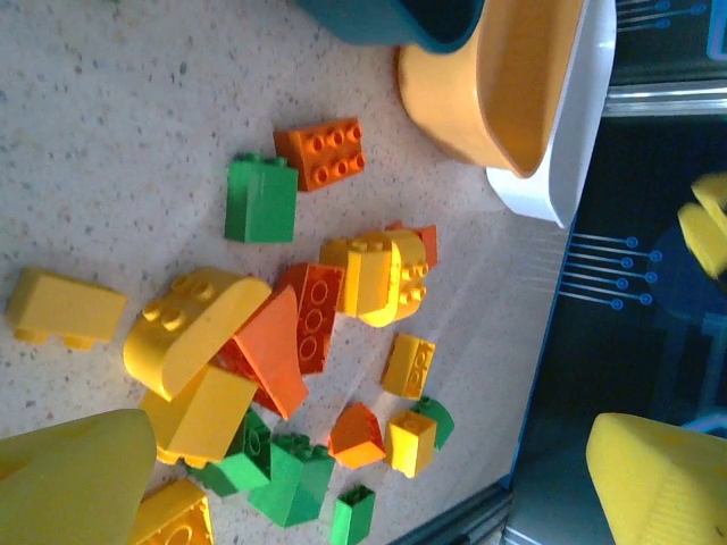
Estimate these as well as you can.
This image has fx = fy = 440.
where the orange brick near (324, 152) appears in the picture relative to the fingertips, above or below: above
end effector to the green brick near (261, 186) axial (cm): 13.7
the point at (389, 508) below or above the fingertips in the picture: below
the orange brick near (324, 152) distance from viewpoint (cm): 23.3
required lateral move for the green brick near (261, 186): left
